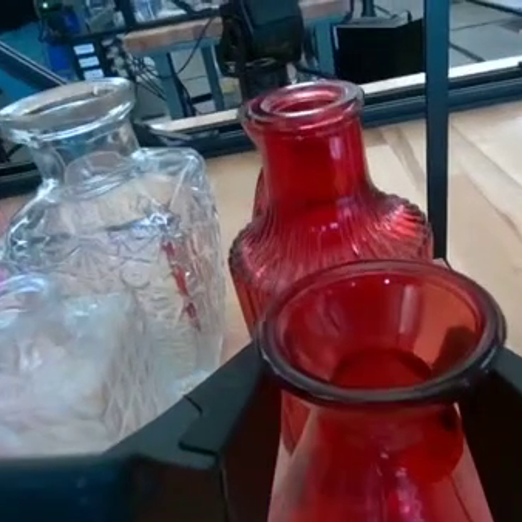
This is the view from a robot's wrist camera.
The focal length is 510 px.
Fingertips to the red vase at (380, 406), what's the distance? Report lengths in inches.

The gap between the jaw tips and the red vase at (380, 406) is about 1.2 inches.

